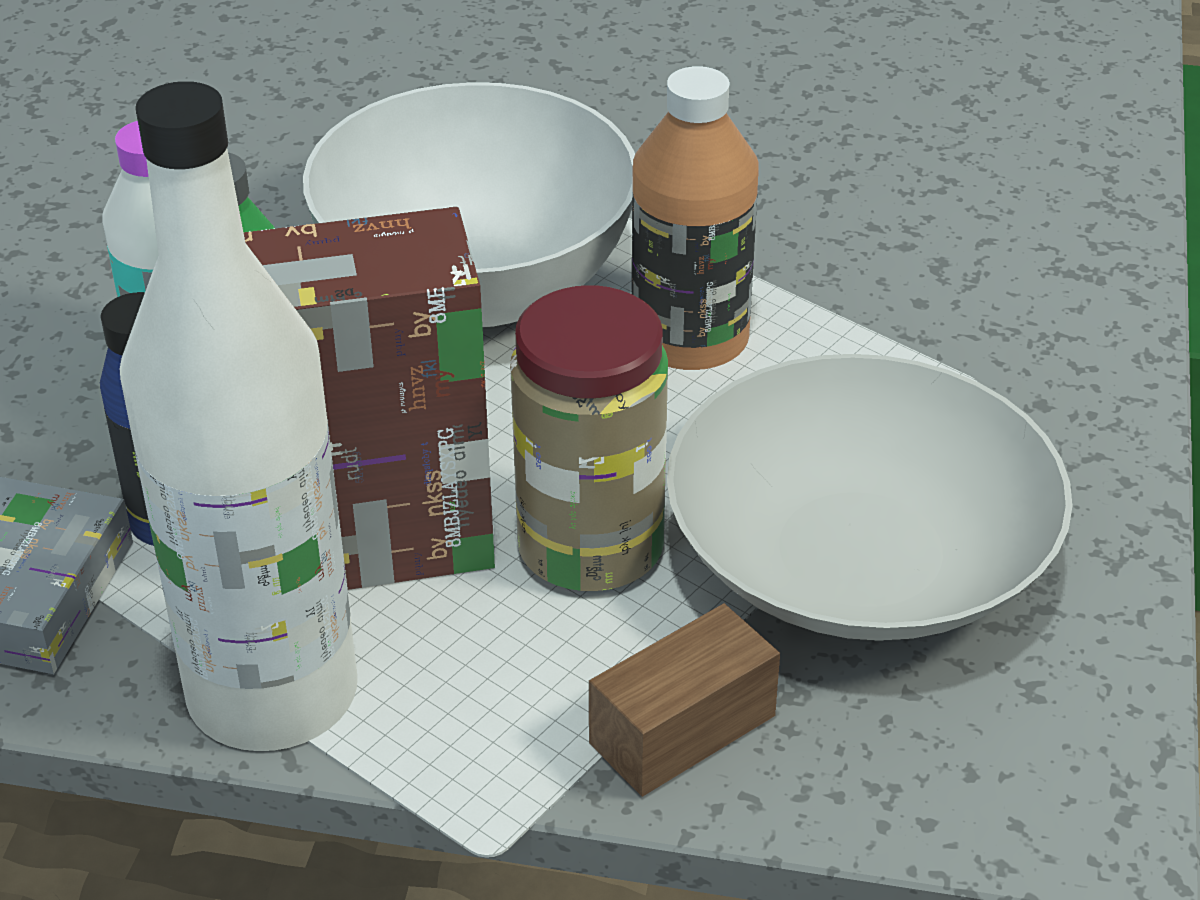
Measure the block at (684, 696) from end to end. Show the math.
True span ≈ 8.7 cm
Edges: (596, 750), (770, 644)
Apparent span = √((770 − 596)² + (750 − 644)²) = 204 px
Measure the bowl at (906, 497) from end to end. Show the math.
True span ≈ 18.2 cm
Edges: (669, 497), (1071, 497)
Apparent span = 1071 − 669 = 402 px
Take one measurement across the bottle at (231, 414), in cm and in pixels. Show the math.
True span ≈ 7.4 cm
Edges: (132, 434), (323, 396)
Apparent span = √((323 − 132)² + (434 − 396)²) = 195 px
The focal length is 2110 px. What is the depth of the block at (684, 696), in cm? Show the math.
Distance from the camera = focal length × true span / apparent span = 2110 × 8.7 / 204 = 90.0 cm
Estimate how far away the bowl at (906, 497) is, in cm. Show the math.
Distance from the camera = focal length × true span / apparent span = 2110 × 18.2 / 402 = 95.5 cm
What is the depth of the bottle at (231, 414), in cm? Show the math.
Distance from the camera = focal length × true span / apparent span = 2110 × 7.4 / 195 = 80.1 cm
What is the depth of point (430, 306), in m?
0.879
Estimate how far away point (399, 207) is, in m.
1.174
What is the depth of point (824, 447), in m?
1.032
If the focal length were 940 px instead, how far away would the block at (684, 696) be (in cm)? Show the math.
Distance from the camera = focal length × true span / apparent span = 940 × 8.7 / 204 = 40.1 cm
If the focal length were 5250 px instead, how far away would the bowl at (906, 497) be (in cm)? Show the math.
Distance from the camera = focal length × true span / apparent span = 5250 × 18.2 / 402 = 237.7 cm
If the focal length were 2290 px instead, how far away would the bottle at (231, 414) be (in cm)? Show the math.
Distance from the camera = focal length × true span / apparent span = 2290 × 7.4 / 195 = 86.9 cm
